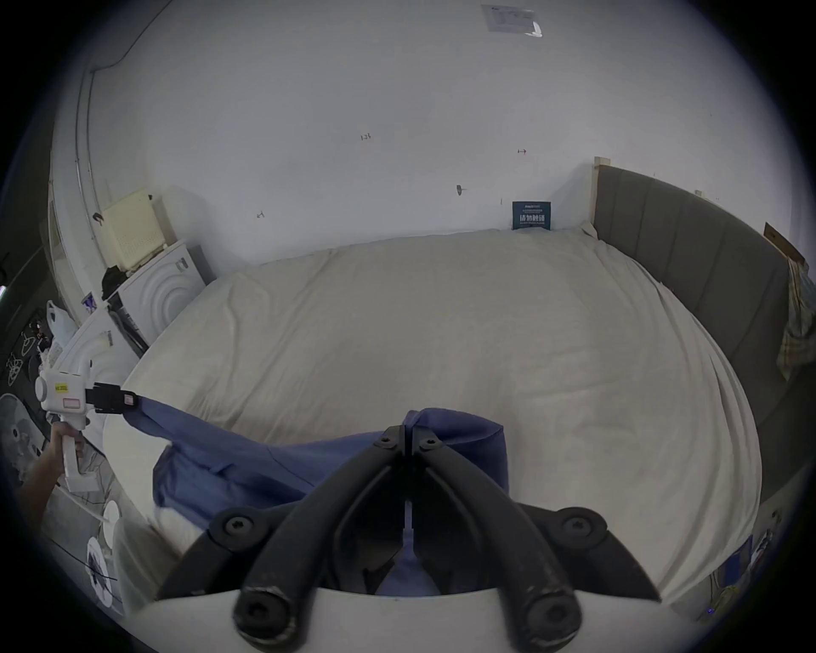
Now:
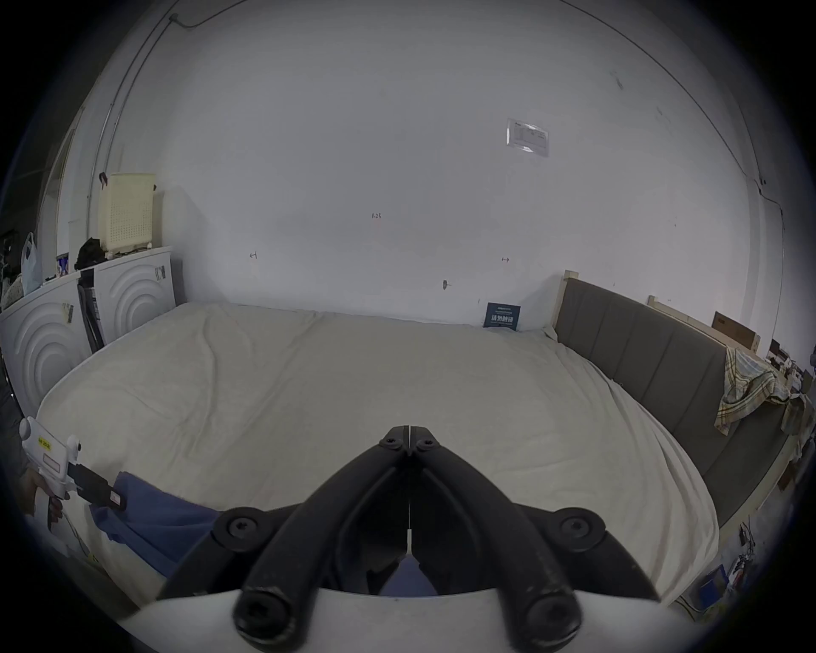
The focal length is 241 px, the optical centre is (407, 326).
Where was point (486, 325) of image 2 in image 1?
[515, 227]
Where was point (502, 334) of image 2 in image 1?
[534, 235]
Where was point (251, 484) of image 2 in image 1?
[263, 431]
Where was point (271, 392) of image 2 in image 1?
[284, 339]
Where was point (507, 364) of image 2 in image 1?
[536, 267]
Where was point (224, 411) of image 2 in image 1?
[243, 368]
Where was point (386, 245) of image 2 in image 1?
[385, 163]
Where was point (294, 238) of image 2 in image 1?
[292, 185]
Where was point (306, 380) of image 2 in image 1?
[316, 319]
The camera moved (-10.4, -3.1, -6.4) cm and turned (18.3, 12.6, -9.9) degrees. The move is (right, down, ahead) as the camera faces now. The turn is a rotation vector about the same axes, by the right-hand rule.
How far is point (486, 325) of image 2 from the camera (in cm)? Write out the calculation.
In image 1: (515, 227)
Lens distortion: too large to triangulate
Estimated depth: about 116.6 cm
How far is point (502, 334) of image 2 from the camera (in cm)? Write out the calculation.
In image 1: (534, 235)
Lens distortion: too large to triangulate
Estimated depth: about 103.6 cm
